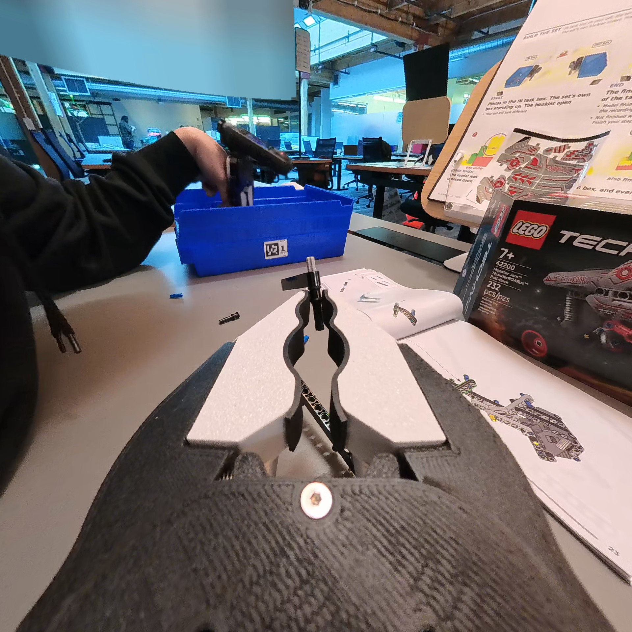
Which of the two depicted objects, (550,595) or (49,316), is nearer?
(550,595)

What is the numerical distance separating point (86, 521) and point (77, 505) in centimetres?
15.8

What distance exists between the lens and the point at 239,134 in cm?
42.6

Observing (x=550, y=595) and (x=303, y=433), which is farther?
(x=303, y=433)

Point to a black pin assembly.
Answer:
(313, 290)

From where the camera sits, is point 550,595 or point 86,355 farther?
point 86,355

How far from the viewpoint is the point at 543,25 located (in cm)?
35.3

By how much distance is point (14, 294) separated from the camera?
0.21 meters

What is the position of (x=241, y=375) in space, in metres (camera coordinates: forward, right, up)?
(0.081, -0.023, -0.018)

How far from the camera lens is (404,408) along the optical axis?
0.07 m

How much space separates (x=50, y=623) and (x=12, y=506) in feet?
0.61

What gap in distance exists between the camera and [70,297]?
0.36m

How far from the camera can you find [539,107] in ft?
1.12

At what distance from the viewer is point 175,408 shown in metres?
0.07

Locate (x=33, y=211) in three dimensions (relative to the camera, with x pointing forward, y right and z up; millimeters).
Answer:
(314, -335, 124)

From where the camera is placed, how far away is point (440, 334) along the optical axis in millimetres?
292

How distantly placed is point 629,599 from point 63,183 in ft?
2.08

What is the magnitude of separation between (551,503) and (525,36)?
0.56 m
